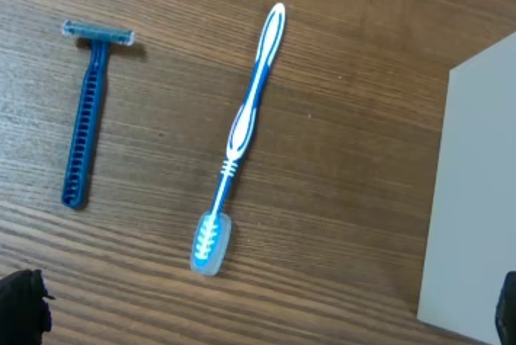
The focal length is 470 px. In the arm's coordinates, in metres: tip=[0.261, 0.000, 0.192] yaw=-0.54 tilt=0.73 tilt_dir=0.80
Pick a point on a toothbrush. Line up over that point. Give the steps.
Toothbrush: pixel (212, 229)
Spot straight below the gripper: (204, 263)
Error right in the image ≈ 0.004 m
Error up in the image ≈ 0.019 m
Image right, in the arm's axes = (cos(yaw), sin(yaw)) = (cos(-0.54), sin(-0.54)) = (0.858, -0.514)
Image up, in the arm's axes = (-sin(yaw), cos(yaw)) = (0.514, 0.858)
Move = error right · image right + error up · image up = 0.004 · (0.858, -0.514) + 0.019 · (0.514, 0.858) = (0.013, 0.014) m
New position = tip + move = (0.261, 0.000) + (0.013, 0.014) = (0.274, 0.014) m
Distance to move = √(0.013² + 0.014²) = 0.019 m
Lined up to begin with (within 0.02 m)? 0.019 < 0.02, so yes
